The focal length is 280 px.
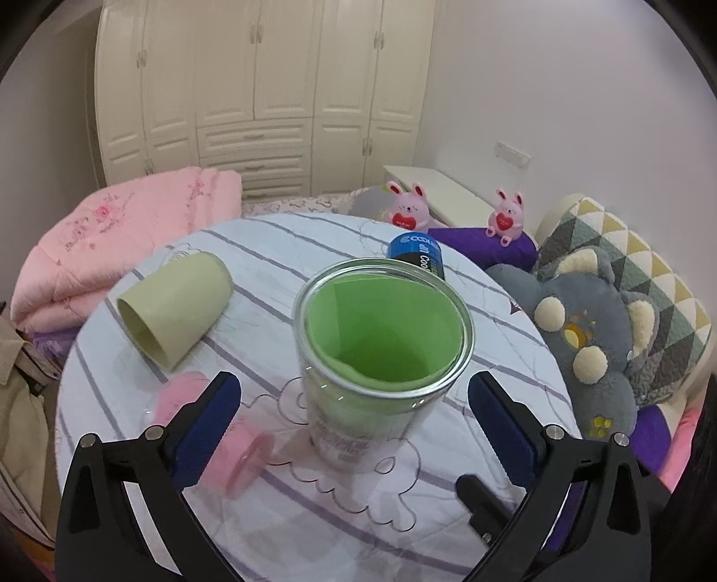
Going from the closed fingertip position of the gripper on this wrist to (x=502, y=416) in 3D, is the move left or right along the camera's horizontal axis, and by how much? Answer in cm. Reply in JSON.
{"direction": "right", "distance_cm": 5.1}

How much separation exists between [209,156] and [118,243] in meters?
1.190

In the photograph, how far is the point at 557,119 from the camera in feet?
2.341

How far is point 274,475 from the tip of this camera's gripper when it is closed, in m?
0.105

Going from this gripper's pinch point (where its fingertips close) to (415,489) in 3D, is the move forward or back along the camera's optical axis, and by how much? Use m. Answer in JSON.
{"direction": "forward", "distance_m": 0.022}

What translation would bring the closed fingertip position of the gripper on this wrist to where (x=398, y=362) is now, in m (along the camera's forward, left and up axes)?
(0.006, -0.024, 0.000)

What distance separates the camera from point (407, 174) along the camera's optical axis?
1.466m

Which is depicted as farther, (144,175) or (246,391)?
(144,175)

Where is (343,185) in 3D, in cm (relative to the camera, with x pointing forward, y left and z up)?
(193.8, 7.1, 81.1)

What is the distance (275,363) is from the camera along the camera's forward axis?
225 millimetres

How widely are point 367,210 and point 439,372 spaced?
119.1cm

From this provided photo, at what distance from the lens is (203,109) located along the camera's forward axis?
4.167 feet

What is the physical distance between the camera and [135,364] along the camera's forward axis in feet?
0.644

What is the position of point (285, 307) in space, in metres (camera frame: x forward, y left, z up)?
(0.276, 0.068, -0.013)

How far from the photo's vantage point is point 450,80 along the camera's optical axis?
4.167ft

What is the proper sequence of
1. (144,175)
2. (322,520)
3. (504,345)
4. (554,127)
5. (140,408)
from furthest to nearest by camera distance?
(144,175) > (554,127) > (504,345) > (140,408) > (322,520)

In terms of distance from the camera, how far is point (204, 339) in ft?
0.768

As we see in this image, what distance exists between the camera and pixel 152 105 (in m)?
1.103

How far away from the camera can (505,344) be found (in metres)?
0.259

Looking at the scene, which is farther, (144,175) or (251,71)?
(144,175)

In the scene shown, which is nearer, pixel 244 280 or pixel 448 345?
pixel 448 345

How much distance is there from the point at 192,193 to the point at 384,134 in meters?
1.395

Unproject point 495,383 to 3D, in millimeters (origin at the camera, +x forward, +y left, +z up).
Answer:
(92, -55, -34)

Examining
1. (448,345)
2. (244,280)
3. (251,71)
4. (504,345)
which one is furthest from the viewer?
(251,71)

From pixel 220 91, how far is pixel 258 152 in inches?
20.80

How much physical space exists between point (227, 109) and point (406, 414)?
192.0 centimetres

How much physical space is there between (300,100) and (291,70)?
0.226 m
